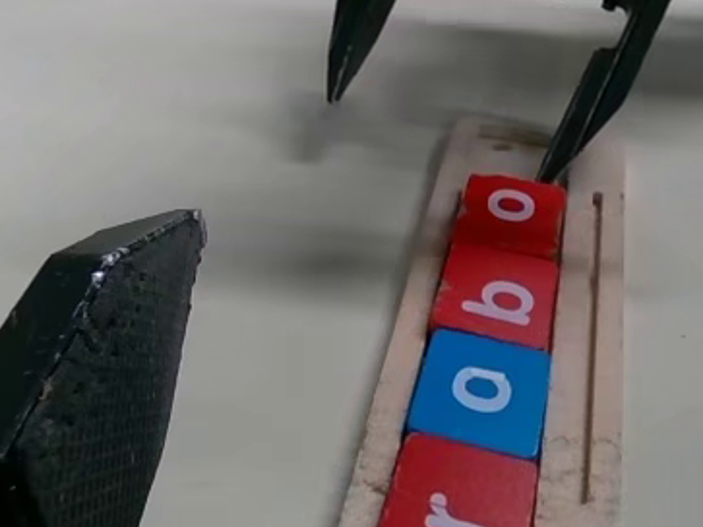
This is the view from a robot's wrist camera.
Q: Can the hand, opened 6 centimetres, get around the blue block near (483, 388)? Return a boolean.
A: True
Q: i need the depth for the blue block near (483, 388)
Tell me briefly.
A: Depth: 19.1 centimetres.
